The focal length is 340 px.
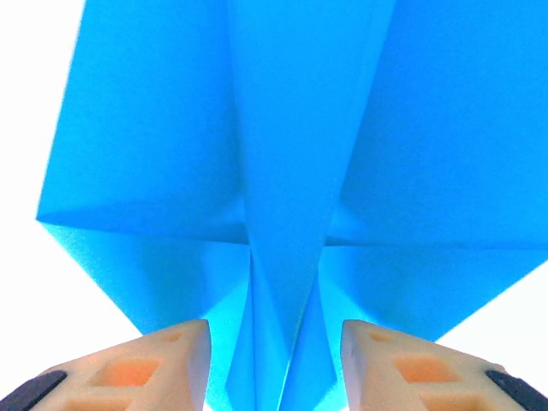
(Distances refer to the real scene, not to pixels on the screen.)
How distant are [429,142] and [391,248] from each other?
0.092 feet

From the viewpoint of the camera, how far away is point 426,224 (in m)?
0.09

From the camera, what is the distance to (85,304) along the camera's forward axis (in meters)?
0.12

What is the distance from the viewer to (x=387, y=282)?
9.1 centimetres

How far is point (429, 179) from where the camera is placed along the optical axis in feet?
0.27

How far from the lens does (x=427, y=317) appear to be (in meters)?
0.09

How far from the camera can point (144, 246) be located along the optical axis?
0.08 meters

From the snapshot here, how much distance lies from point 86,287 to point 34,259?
1.9 centimetres

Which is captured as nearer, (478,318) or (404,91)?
(404,91)

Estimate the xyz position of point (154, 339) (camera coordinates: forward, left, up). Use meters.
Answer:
(0.077, 0.028, -0.030)

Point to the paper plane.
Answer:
(300, 171)

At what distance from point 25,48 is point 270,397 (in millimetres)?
125

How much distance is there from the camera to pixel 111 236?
0.262ft

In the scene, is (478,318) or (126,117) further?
(478,318)

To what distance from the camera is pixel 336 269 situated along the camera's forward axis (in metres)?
0.09

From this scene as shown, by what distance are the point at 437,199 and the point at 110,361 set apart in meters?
0.08

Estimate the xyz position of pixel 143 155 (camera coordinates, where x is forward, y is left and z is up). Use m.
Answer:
(0.077, 0.030, 0.012)
